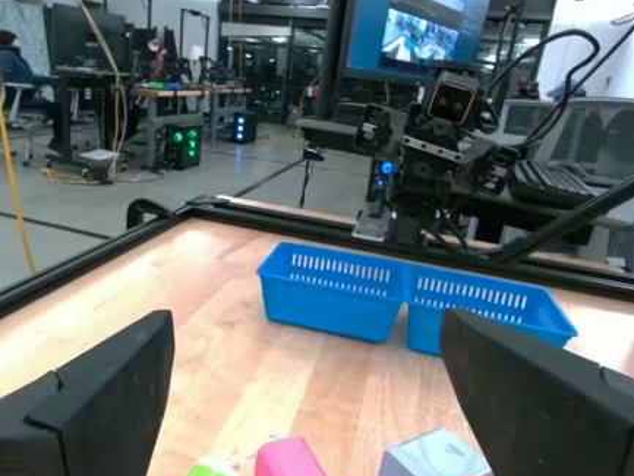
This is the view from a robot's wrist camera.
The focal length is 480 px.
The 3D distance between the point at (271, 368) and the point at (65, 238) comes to 278.2cm.
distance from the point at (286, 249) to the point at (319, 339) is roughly 12.8cm
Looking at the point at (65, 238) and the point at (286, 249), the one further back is the point at (65, 238).
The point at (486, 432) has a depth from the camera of 9.2cm.
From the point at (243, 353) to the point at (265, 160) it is 501.9cm.
